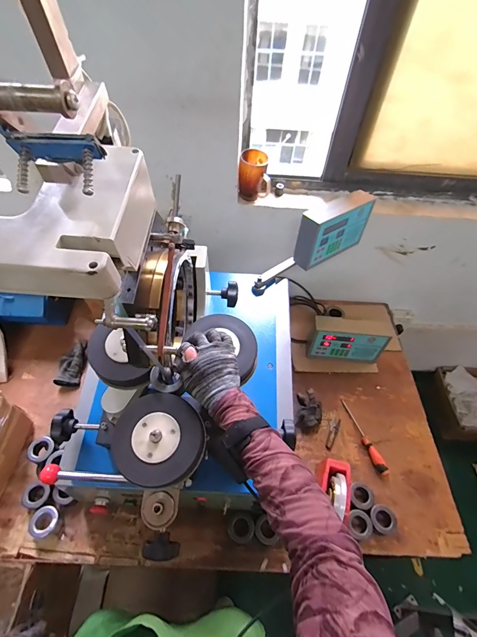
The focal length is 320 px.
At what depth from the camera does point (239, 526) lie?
0.74 meters

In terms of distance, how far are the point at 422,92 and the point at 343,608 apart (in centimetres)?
102.5

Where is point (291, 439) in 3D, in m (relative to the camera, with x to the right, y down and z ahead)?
(0.106, 0.240, 0.628)

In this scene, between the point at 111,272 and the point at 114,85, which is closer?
the point at 111,272

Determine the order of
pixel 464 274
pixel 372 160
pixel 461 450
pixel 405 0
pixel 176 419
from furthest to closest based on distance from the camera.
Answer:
1. pixel 461 450
2. pixel 464 274
3. pixel 372 160
4. pixel 405 0
5. pixel 176 419

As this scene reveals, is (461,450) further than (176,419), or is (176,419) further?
(461,450)

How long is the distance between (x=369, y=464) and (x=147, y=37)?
111.4 cm

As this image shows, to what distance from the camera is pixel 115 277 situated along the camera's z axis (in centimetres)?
22.4

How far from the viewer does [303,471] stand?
38.7cm

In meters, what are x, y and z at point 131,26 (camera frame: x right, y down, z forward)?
(-0.211, -0.572, 0.619)

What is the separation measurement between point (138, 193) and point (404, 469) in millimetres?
935

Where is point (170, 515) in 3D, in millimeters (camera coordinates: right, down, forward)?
(-111, 322, 516)

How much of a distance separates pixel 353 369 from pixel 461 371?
86.9 centimetres

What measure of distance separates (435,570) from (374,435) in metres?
0.76

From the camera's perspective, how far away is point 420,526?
0.76 metres

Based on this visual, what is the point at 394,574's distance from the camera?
121.4 centimetres

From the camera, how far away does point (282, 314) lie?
0.86m

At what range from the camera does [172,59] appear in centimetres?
66.7

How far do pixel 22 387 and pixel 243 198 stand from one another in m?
0.87

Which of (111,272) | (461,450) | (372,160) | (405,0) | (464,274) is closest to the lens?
(111,272)

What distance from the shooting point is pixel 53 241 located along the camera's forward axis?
0.21 meters

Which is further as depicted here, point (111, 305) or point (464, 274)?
point (464, 274)

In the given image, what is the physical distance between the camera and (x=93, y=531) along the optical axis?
2.422ft
